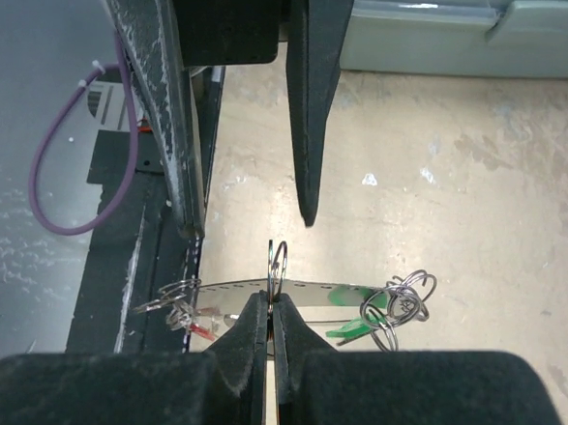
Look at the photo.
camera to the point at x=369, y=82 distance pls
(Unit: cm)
52.9
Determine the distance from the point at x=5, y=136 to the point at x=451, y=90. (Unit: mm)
530
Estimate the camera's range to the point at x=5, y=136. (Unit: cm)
45.0
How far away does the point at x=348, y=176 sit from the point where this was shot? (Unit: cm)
48.0
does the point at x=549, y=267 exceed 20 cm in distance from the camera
Yes.
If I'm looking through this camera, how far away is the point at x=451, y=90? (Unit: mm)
536
